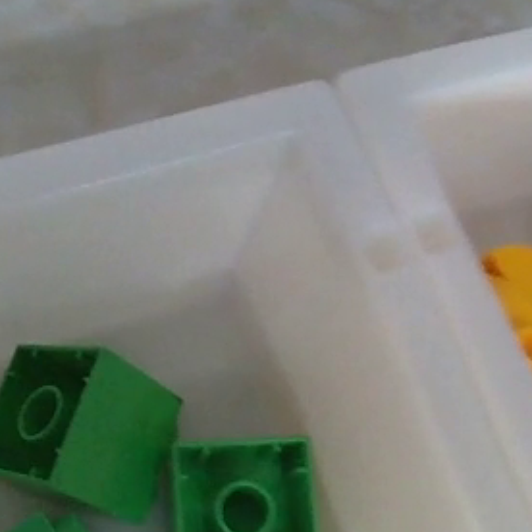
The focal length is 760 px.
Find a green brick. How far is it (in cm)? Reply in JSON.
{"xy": [81, 426], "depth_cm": 15.8}
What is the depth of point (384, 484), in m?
0.144
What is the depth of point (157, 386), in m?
0.174
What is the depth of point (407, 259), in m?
0.130
